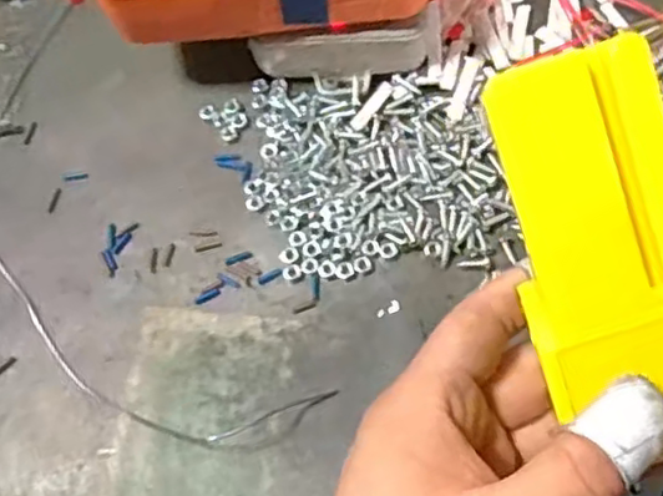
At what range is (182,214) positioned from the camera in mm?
331

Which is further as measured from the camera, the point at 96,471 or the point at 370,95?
the point at 370,95

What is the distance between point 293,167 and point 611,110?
16.6 cm

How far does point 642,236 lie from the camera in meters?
0.185

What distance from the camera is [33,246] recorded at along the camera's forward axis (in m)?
0.328

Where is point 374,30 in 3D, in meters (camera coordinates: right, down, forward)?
(0.018, -0.089, 0.319)

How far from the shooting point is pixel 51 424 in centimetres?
30.0

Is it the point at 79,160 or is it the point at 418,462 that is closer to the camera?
the point at 418,462

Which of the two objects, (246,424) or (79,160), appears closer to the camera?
(246,424)

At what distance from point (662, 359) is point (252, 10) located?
0.661 ft

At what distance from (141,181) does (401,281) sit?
119 mm

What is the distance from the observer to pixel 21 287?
0.322m

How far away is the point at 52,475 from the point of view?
29.0cm

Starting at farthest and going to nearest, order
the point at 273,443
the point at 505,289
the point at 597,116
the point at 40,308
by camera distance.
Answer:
the point at 40,308 → the point at 273,443 → the point at 505,289 → the point at 597,116

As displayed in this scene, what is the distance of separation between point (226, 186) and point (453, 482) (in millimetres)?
186

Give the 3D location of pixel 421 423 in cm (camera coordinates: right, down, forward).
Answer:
(2.3, 4.4, 19.0)

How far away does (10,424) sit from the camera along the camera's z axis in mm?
302

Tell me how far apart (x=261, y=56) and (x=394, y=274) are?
110 millimetres

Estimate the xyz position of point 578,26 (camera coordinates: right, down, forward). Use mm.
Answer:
(114, -102, 346)

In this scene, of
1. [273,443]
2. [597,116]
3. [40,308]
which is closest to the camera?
[597,116]

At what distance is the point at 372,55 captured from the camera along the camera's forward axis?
0.329 metres

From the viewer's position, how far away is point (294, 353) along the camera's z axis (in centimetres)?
30.3

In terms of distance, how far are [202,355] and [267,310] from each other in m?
0.030
